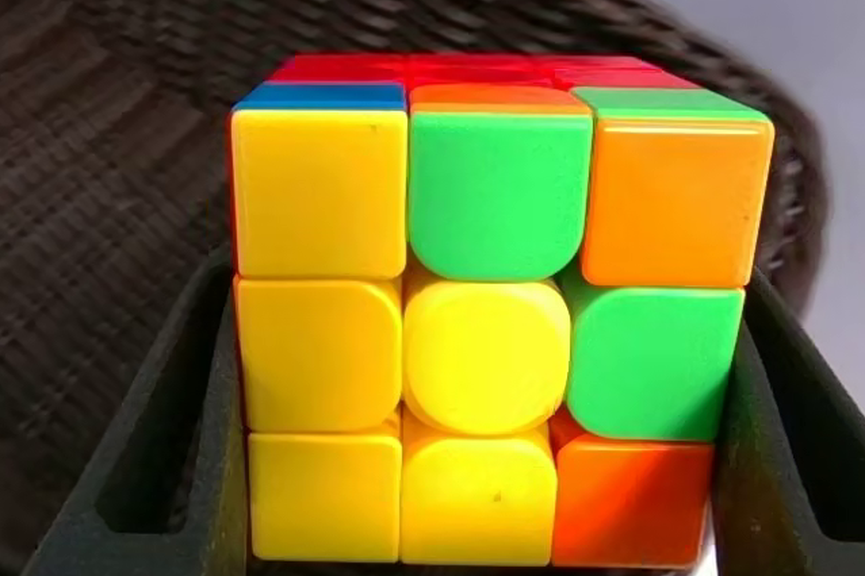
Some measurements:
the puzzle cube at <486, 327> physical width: 2cm
